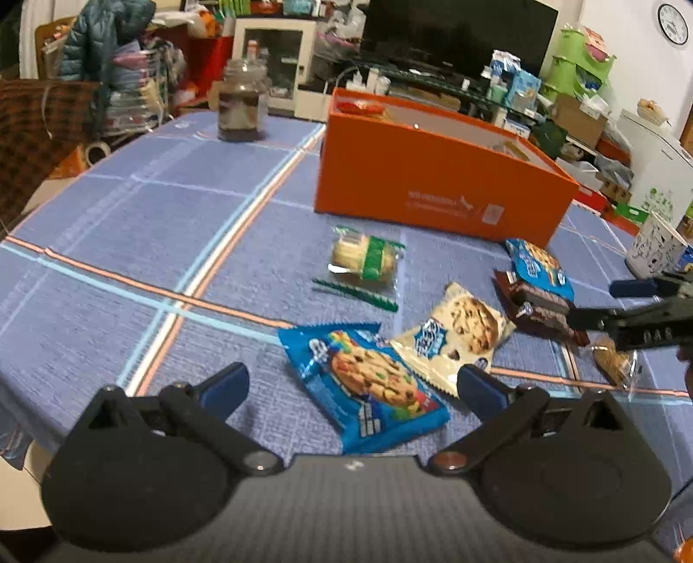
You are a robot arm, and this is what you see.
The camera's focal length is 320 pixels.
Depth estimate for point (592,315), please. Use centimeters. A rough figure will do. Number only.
20
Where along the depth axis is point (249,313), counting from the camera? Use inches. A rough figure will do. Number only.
8
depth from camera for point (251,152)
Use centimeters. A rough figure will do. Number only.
41
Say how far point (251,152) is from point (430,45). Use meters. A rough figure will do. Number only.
1.59
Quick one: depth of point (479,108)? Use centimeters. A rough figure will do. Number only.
142
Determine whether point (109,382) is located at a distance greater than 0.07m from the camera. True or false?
true
